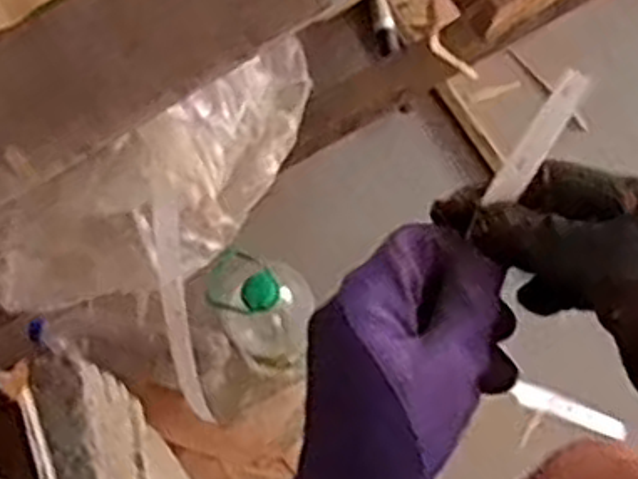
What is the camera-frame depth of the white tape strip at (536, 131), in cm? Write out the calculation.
Edges: (583, 74), (494, 203)
Real size parallel to the image plane ≈ 5.7 cm
Size in the image = sqrt((583 - 494)^2 + (203 - 74)^2) = 157 px
Focal length ≈ 1020 px
Depth = focal length * real size / size in the image = 1020 * 5.7 / 157 = 37.0 cm
